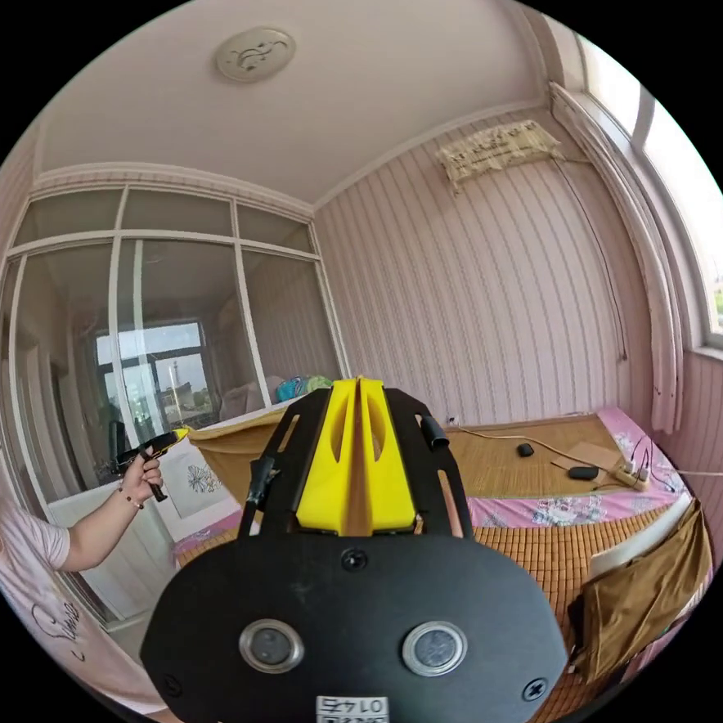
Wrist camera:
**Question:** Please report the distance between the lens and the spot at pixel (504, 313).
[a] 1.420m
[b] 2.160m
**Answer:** a

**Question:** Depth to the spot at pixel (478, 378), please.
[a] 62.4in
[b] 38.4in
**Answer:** a

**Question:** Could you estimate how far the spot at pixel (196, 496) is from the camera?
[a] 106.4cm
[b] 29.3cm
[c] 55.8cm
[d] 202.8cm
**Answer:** a

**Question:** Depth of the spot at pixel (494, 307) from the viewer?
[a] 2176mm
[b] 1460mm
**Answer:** b

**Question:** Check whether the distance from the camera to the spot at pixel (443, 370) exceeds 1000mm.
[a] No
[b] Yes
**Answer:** b

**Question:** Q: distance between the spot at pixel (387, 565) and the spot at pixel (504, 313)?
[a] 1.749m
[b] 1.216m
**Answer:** a

